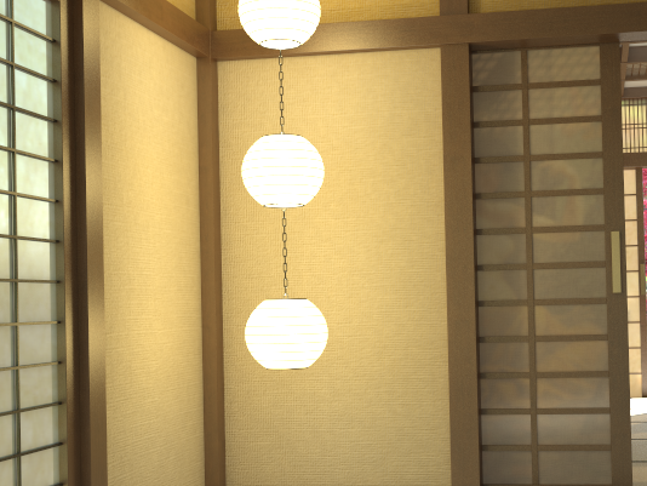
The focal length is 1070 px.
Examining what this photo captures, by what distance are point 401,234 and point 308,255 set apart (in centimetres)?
49

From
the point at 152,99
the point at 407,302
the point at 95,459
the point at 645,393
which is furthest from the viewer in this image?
the point at 645,393

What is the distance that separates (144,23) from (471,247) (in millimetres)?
1824

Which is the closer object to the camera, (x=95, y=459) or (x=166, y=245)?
(x=95, y=459)

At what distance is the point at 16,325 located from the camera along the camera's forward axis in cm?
380

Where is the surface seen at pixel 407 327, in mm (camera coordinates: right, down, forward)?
(417, 420, 5295)

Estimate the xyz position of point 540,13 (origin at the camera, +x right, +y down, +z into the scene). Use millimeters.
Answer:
(1047, -1104, 5139)

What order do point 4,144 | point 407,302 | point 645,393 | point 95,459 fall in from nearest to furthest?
1. point 4,144
2. point 95,459
3. point 407,302
4. point 645,393

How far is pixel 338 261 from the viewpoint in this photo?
5.40 m

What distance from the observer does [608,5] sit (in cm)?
506

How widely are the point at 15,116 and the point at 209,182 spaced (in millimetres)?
1706

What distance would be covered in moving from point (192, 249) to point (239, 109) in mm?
768

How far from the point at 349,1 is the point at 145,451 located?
2.41 meters

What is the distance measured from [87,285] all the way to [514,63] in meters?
2.43

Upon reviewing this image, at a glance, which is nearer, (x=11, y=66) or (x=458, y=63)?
(x=11, y=66)

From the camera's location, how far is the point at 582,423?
17.0 ft

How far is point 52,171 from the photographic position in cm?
411

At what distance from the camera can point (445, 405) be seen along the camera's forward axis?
17.1 ft

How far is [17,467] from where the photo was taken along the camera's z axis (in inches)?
149

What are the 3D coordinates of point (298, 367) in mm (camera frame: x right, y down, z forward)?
(-105, 540, 4663)

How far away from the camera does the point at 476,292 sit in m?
5.24

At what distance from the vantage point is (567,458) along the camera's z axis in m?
5.19

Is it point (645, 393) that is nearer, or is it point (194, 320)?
point (194, 320)
